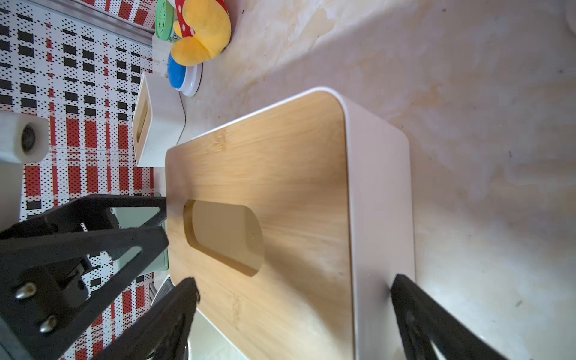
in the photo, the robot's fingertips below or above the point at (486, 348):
above
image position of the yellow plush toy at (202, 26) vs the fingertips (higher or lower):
higher
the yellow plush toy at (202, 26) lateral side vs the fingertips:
left
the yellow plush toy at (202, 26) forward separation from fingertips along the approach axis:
0.239 m
